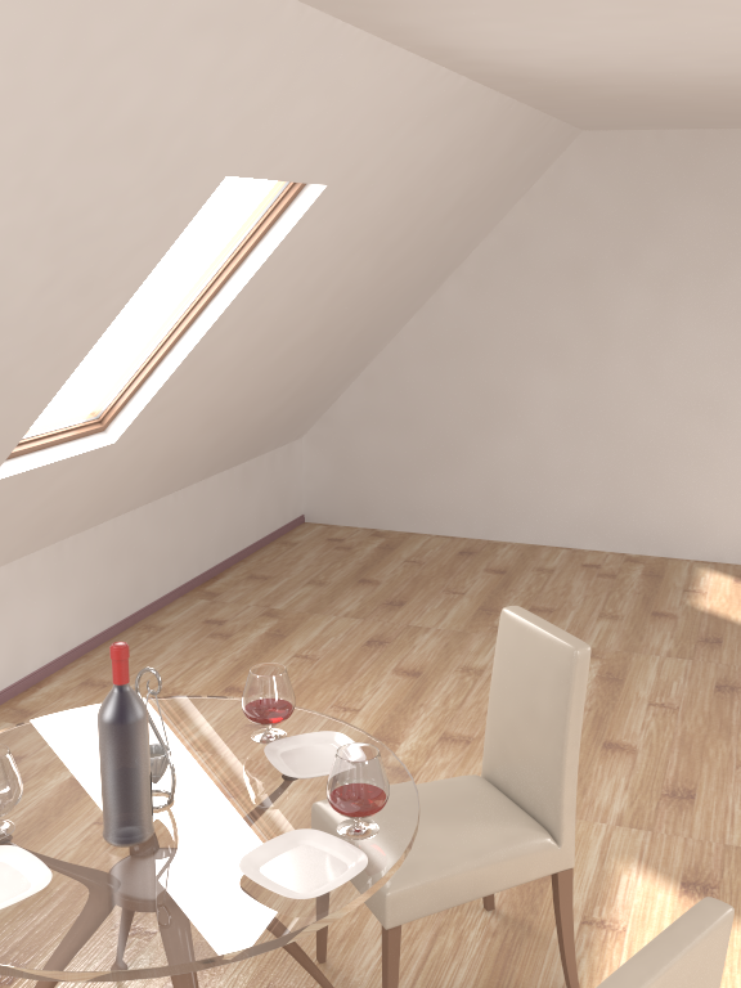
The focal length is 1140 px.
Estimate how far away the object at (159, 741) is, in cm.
254.1
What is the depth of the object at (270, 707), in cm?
289.3
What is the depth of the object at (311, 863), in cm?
231.0
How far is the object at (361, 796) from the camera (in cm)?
245.2
